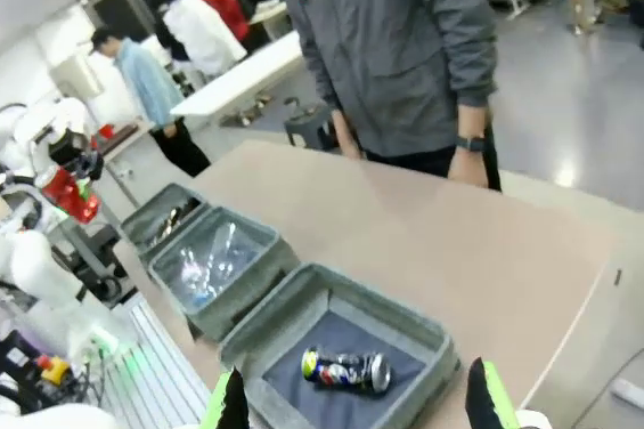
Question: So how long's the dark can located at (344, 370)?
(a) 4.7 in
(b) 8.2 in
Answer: (a)

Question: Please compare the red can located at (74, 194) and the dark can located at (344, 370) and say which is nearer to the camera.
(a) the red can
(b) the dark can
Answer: (b)

